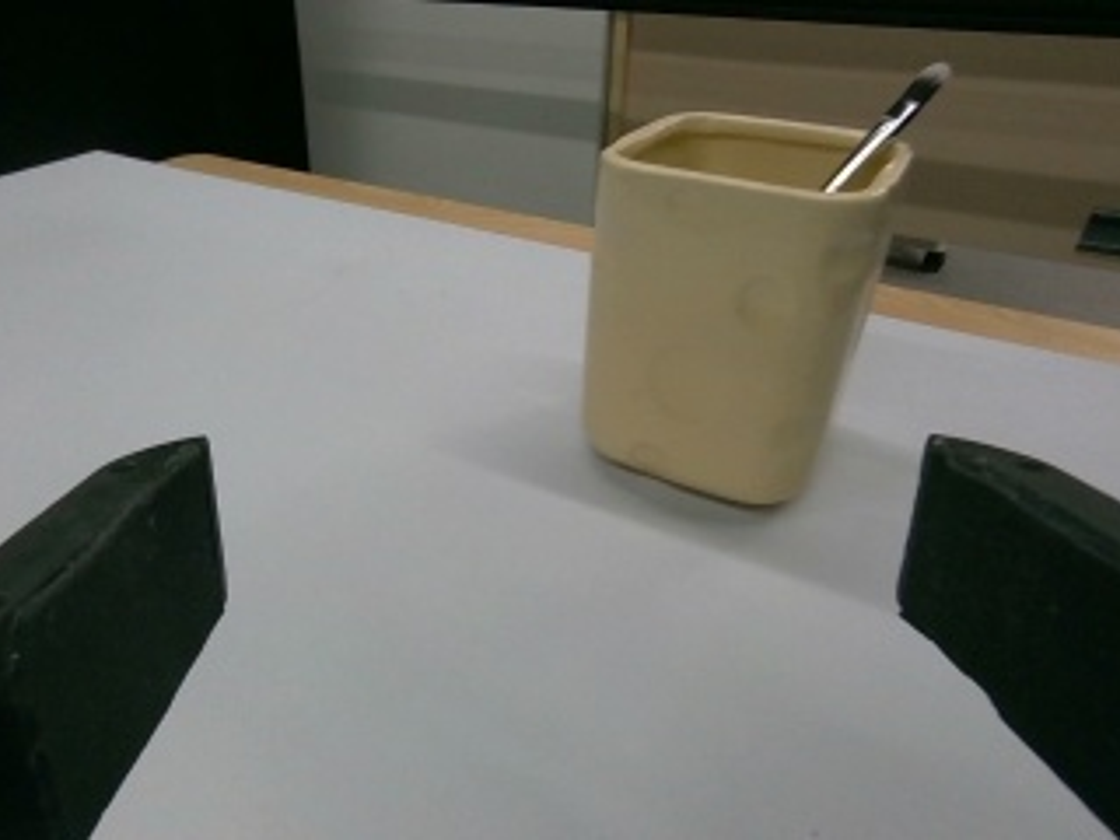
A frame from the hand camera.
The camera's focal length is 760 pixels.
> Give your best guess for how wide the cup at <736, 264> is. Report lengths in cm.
8.1 centimeters
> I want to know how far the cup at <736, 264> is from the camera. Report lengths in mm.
209 millimeters
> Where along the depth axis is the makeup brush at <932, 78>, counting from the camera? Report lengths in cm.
22.9 centimeters
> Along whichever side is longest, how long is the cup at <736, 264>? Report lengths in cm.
12.9 centimeters
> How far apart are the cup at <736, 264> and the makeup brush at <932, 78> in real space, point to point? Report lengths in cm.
9.2 centimeters
